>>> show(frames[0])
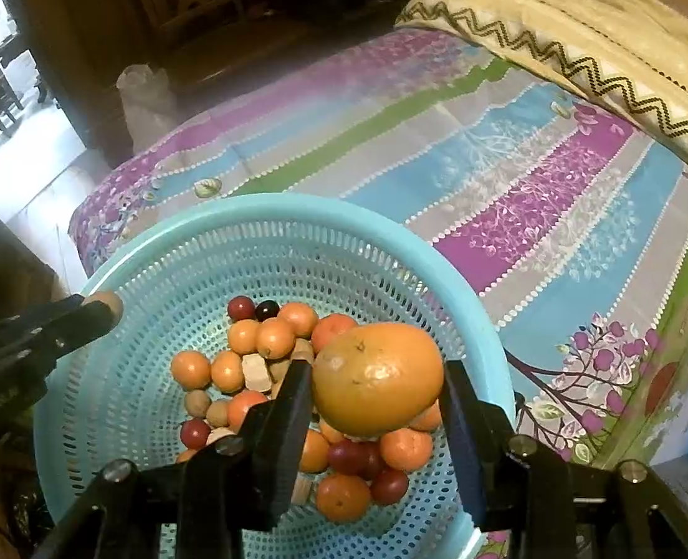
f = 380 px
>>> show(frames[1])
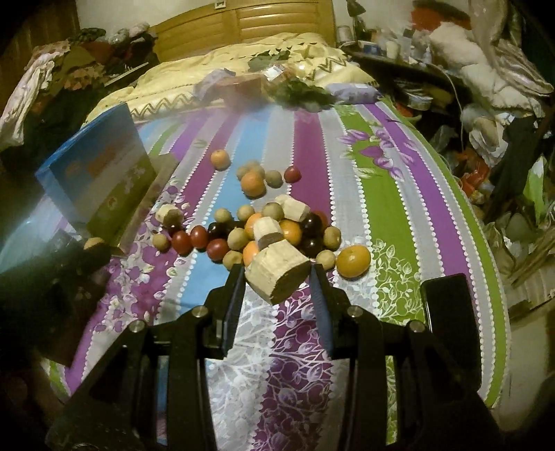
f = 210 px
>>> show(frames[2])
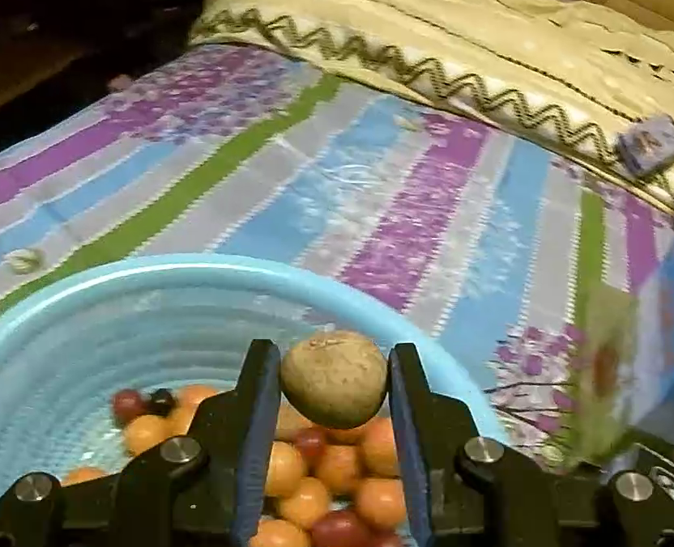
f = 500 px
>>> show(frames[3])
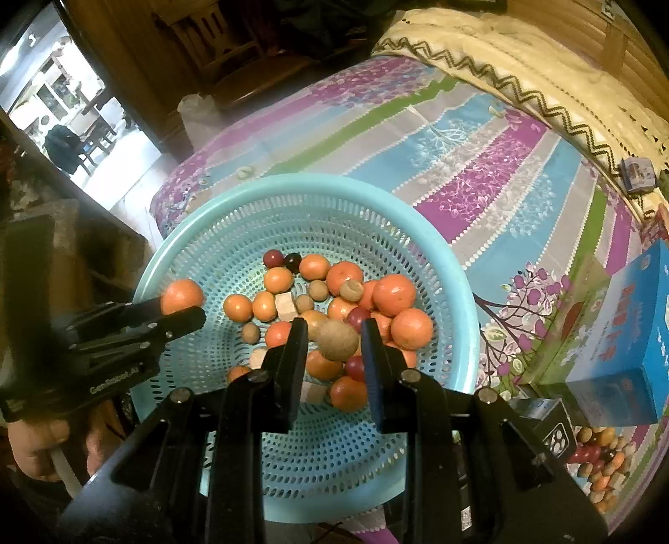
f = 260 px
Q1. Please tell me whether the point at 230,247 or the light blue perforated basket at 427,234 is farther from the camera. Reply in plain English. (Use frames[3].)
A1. Looks like the point at 230,247.

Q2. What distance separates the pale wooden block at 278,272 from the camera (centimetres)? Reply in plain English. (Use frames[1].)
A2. The camera is 10.4 centimetres from the pale wooden block at 278,272.

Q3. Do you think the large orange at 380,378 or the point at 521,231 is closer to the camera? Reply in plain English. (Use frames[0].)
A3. Pretty sure it's the large orange at 380,378.

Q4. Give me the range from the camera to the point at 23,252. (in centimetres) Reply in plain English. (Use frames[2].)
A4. Roughly 43.7 centimetres.

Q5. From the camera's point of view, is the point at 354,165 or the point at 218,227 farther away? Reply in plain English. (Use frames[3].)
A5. The point at 354,165 is further away.

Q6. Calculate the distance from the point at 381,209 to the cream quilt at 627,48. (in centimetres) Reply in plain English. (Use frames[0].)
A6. Roughly 70.2 centimetres in a straight line.

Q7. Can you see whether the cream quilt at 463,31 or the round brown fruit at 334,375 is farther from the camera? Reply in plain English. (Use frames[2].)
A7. The cream quilt sits farther back.

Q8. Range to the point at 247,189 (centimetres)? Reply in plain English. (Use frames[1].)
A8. 32.1 centimetres.

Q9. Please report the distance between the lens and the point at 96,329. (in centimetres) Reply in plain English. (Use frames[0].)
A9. Looks like 16.5 centimetres.

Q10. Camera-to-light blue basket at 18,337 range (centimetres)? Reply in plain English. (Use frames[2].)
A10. The light blue basket at 18,337 sits about 27.2 centimetres away.

